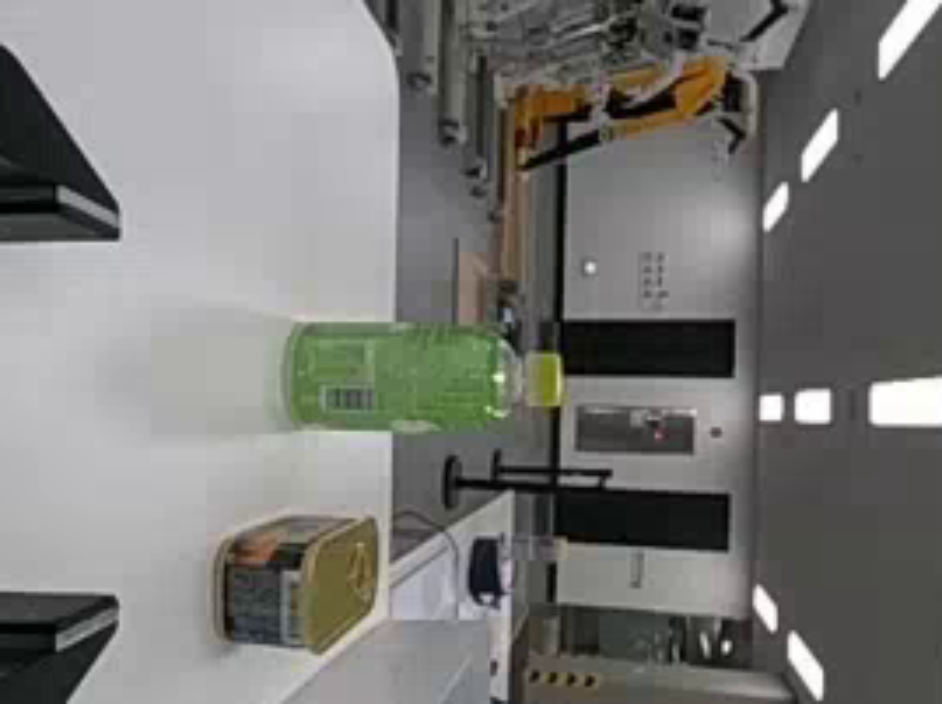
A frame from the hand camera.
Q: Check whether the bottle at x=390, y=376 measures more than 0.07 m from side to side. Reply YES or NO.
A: NO.
